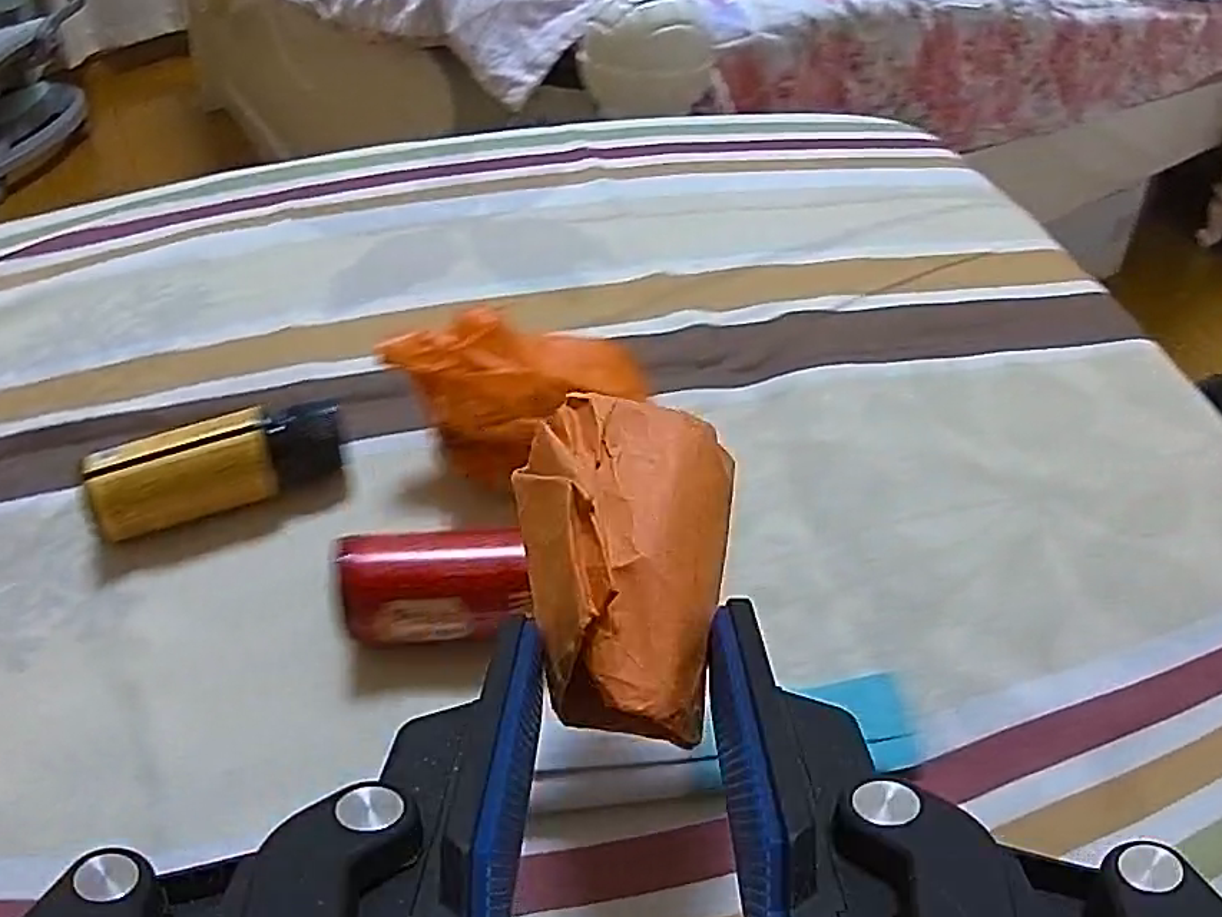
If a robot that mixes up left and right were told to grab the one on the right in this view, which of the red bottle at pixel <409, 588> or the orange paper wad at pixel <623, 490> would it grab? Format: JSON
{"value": "the red bottle"}
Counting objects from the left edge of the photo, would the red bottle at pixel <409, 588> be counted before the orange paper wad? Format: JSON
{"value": "yes"}
